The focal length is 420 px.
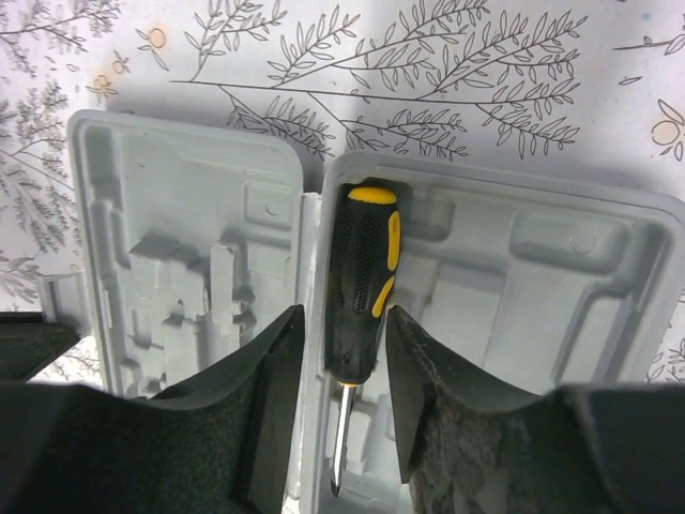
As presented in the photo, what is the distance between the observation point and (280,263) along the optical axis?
191mm

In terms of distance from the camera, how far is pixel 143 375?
0.252m

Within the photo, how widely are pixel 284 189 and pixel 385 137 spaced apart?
1.94 inches

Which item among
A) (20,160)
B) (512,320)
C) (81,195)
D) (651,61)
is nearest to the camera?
(651,61)

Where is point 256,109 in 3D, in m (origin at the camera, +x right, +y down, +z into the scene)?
(-0.039, -0.065, 0.180)

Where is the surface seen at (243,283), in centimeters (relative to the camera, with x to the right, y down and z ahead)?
(-4.9, 1.0, 20.0)

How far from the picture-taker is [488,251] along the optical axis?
15.8 centimetres

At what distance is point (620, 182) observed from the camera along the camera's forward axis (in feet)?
0.468

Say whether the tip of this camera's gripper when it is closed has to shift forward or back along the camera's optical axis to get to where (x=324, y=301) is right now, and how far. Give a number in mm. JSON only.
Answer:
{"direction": "forward", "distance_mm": 27}

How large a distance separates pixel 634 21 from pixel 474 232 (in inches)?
3.17

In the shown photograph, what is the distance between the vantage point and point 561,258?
152mm

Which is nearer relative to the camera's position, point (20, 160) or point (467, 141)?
point (467, 141)

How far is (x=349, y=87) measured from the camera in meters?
0.163

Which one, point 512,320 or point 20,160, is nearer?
point 512,320

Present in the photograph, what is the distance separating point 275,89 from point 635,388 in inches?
6.72

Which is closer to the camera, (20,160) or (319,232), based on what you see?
(319,232)

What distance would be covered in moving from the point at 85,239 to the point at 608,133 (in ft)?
0.803

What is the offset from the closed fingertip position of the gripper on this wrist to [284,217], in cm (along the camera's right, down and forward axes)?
(-2.7, -3.8, 3.9)

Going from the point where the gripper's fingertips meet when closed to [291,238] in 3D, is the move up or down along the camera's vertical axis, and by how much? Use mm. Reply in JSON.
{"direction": "up", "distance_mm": 29}

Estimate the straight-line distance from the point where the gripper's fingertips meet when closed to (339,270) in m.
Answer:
0.020

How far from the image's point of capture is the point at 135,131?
0.193 m

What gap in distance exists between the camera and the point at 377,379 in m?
0.195

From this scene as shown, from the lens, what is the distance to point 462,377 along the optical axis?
8.2 centimetres

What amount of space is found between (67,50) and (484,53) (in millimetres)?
197

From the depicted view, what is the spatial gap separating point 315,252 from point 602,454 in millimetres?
149

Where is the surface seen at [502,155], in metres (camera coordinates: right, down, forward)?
(0.057, -0.039, 0.153)

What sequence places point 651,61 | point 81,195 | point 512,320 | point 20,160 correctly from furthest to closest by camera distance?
point 20,160
point 81,195
point 512,320
point 651,61
